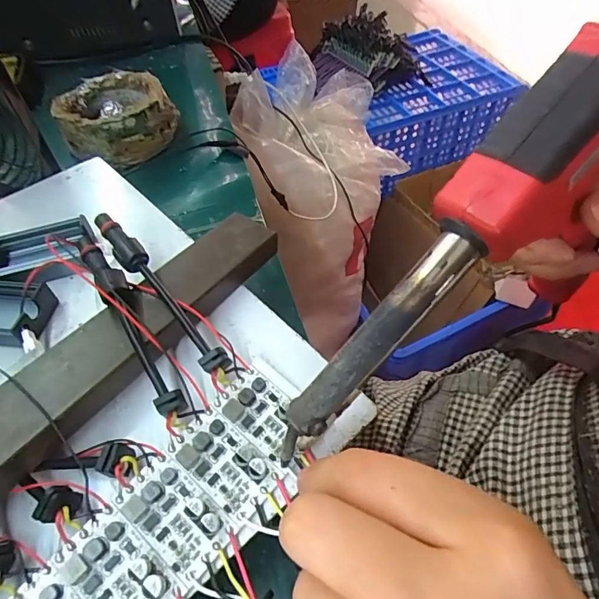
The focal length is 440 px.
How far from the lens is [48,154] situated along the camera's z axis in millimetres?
312

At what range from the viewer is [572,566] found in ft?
0.698

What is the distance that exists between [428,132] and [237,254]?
942 millimetres

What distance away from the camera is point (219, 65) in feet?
1.889

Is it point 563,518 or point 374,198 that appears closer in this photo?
point 563,518

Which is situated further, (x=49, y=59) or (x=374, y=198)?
(x=374, y=198)

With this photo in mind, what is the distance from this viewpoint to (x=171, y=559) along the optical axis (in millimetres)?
149

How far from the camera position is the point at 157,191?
323 mm

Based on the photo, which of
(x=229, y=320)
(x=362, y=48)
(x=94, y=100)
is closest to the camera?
(x=229, y=320)

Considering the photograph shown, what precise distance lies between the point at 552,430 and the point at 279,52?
50.94 inches

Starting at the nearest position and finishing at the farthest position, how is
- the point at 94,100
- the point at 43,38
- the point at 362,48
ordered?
the point at 94,100 < the point at 43,38 < the point at 362,48

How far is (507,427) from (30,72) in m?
0.518

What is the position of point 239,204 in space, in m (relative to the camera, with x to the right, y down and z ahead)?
(-0.044, -0.069, 0.319)

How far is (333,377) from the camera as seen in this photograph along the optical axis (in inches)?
5.86

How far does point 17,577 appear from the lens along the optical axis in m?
0.143

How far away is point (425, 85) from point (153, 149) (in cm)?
93.2

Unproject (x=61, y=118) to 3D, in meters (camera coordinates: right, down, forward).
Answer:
(-0.177, -0.134, 0.327)

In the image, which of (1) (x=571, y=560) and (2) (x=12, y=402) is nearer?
(2) (x=12, y=402)

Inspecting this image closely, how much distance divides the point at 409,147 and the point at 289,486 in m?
0.997

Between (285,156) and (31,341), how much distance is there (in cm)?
46.5

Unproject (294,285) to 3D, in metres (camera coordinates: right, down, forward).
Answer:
(-0.008, -0.022, 0.707)

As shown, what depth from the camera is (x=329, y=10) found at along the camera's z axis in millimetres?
1648

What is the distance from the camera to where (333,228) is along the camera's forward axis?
67.9 cm
